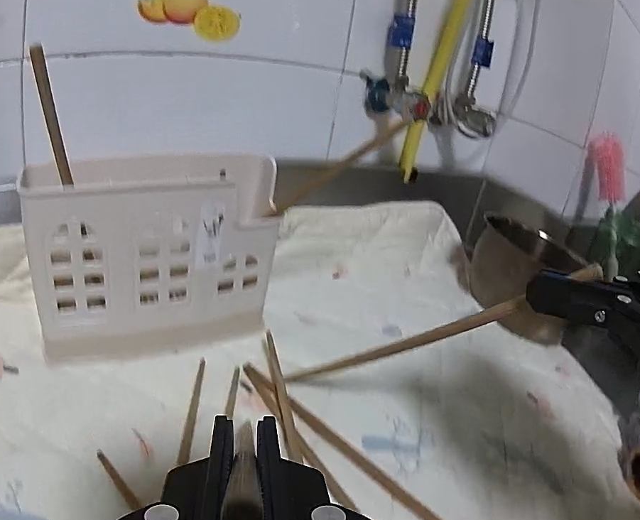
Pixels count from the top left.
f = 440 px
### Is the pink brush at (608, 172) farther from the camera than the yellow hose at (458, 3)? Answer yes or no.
yes

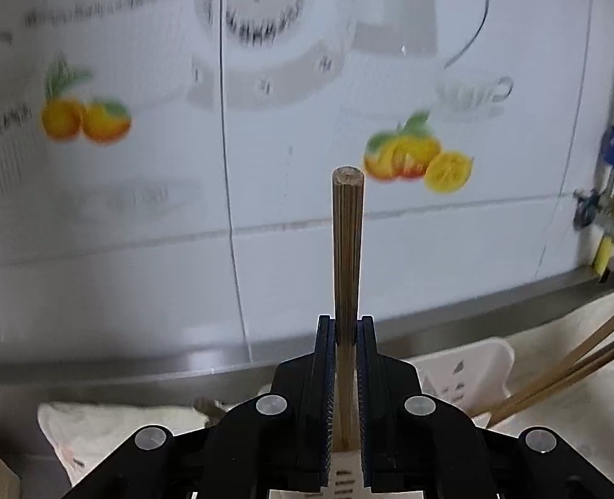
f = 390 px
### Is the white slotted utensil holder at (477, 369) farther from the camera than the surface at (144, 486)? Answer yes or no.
yes

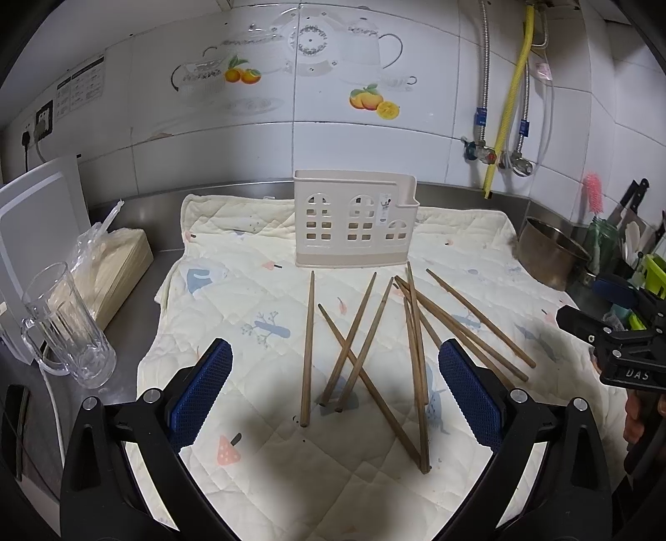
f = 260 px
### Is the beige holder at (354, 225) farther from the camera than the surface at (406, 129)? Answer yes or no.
no

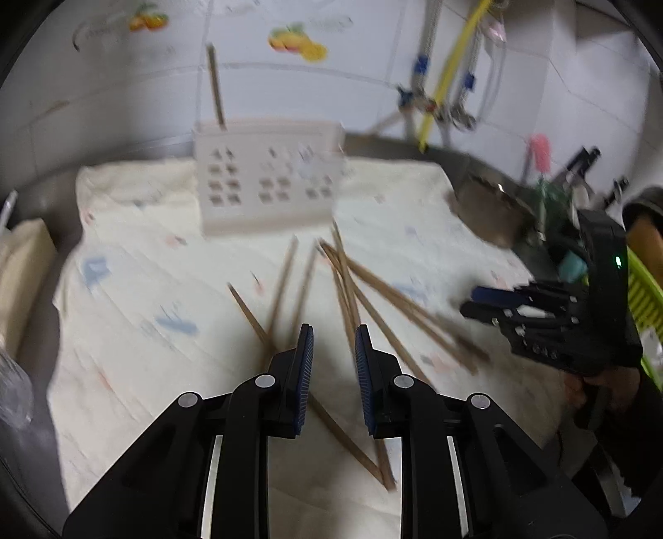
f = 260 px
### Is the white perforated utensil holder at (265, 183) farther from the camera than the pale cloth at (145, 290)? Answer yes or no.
yes

